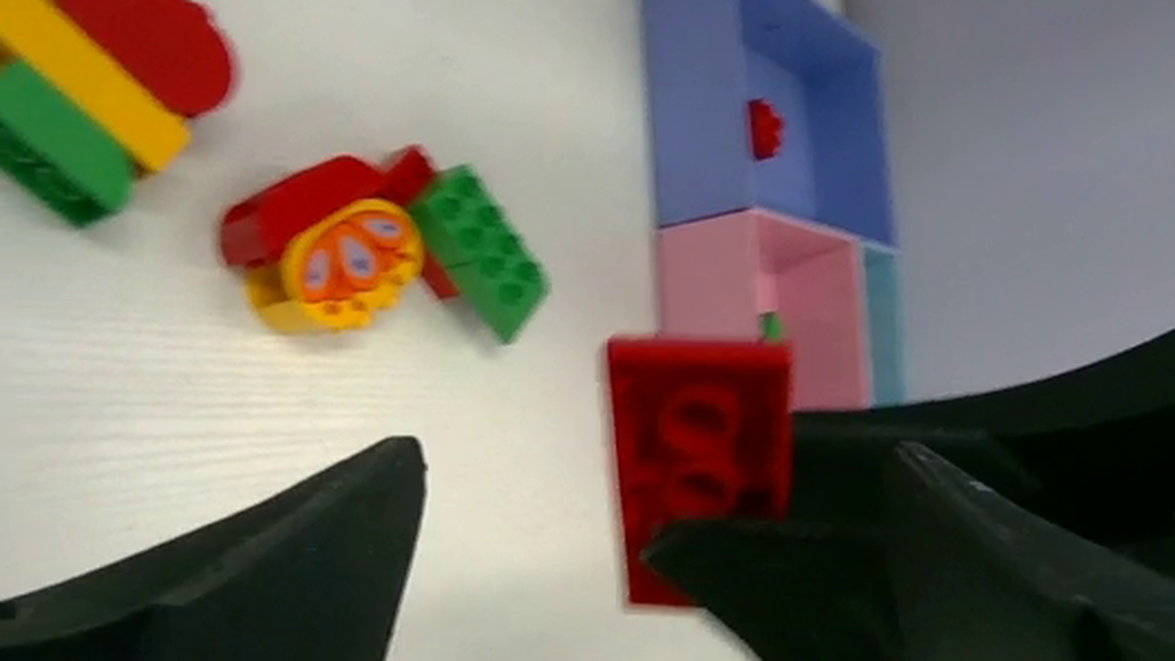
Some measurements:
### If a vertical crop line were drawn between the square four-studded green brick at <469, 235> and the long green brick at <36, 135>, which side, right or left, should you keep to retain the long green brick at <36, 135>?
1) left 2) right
1

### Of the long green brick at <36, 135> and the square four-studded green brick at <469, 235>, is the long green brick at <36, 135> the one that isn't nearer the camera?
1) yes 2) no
2

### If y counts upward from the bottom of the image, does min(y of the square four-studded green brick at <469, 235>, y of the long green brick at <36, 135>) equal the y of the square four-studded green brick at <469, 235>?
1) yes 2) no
1

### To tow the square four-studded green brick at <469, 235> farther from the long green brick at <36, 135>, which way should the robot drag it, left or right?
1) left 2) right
2

